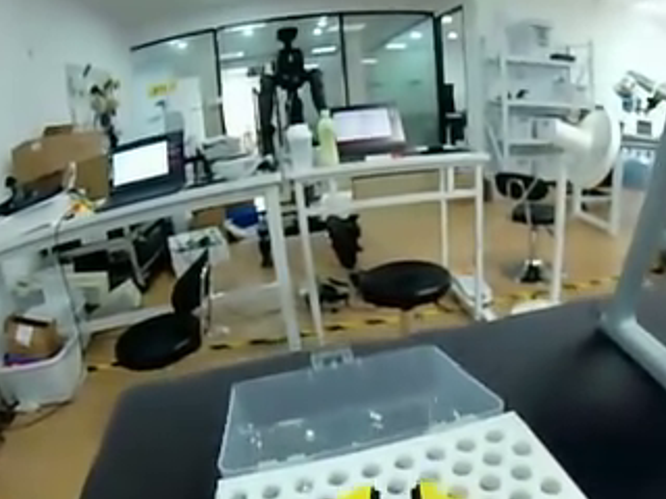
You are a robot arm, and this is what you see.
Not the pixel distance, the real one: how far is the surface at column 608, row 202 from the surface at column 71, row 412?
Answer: I'd say 4.27 m.
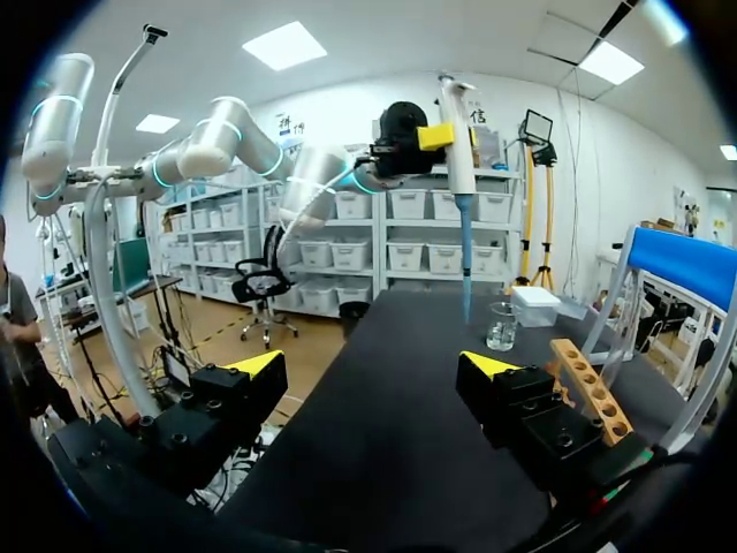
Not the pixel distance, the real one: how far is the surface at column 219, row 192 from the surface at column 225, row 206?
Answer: I'd say 0.22 m.
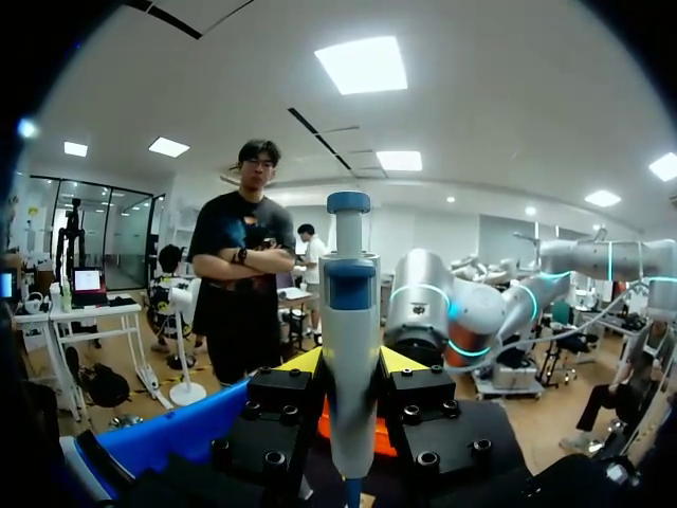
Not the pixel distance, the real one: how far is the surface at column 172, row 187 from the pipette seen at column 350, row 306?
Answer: I'd say 4.98 m.
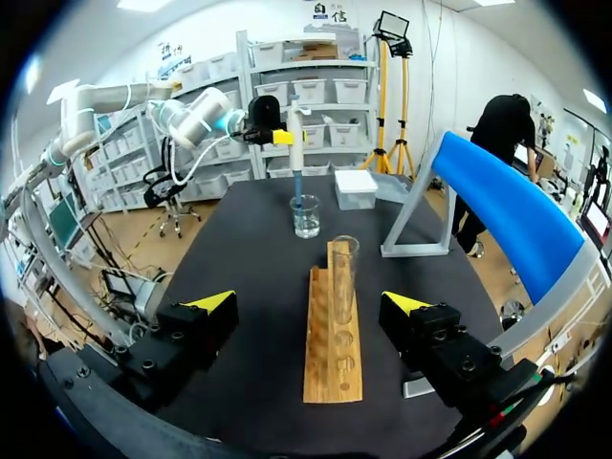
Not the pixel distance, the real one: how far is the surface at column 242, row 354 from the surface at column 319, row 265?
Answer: I'd say 0.23 m.
